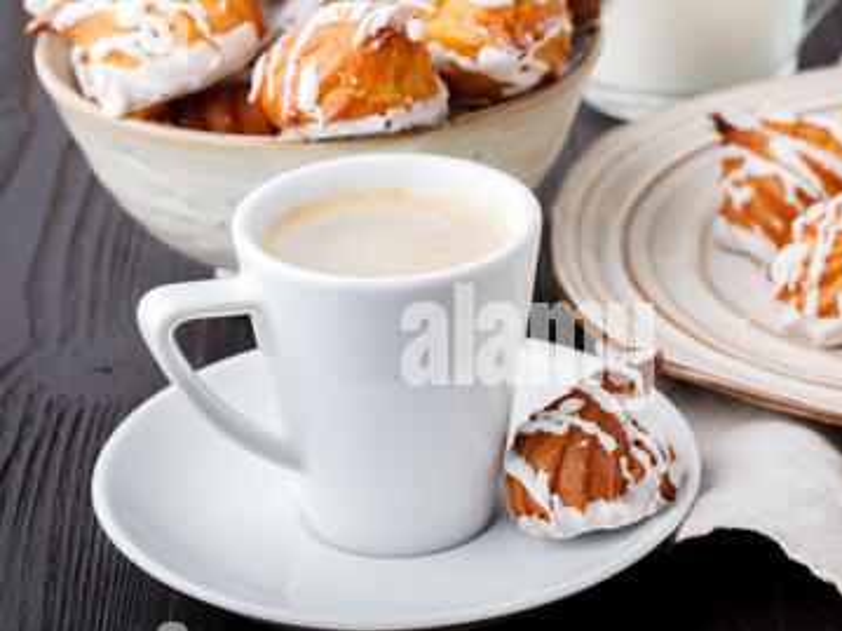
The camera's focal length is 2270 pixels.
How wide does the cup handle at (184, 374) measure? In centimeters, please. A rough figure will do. 3 cm.
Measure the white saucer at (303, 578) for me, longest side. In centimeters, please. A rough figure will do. 13 cm.
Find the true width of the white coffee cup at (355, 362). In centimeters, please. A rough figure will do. 8 cm.
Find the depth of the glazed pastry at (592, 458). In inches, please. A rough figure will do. 22 in.
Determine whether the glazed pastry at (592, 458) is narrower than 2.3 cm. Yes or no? No.
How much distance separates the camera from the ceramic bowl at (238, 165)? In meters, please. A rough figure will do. 0.62 m.
